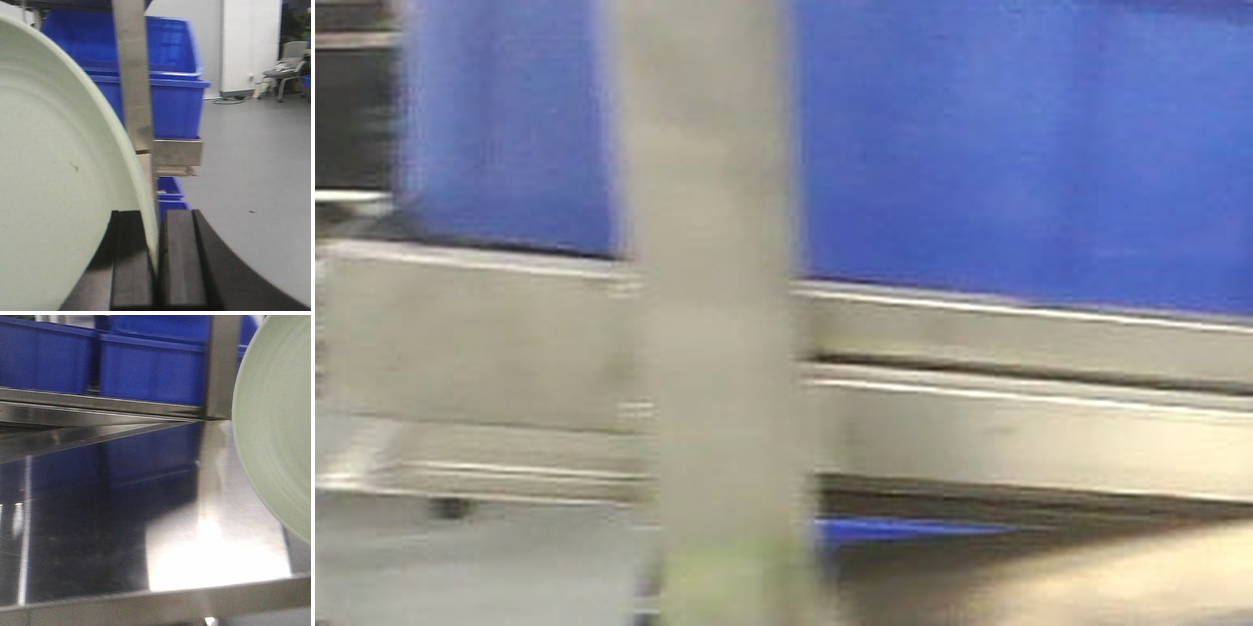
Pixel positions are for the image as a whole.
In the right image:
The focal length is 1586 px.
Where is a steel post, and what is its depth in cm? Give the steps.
Pixel: (706, 234)
Edge pixels: (637, 312), (798, 300)
Size in pixels = sqrt((798 - 637)^2 + (312 - 300)^2) = 161 px
True size ≈ 5.6 cm
Distance = focal length * true size / size in pixels = 1586 * 5.6 / 161 = 55.2 cm
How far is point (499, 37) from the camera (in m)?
0.68
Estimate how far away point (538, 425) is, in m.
0.64
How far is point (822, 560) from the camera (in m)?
0.64
